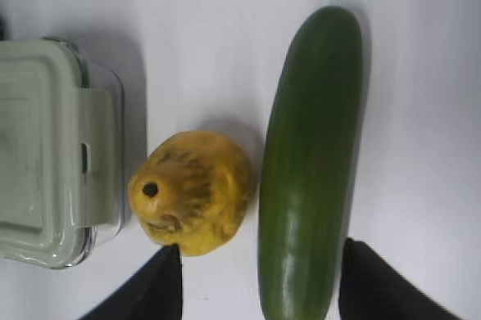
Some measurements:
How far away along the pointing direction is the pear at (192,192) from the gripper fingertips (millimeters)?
76 mm forward.

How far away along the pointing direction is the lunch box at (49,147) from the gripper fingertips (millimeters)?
130 mm forward.

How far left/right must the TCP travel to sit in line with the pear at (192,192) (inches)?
For the pear at (192,192): 1.2 in left.

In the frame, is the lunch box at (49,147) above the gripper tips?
Yes.

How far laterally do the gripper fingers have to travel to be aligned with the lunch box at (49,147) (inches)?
Just about 4.8 in left.

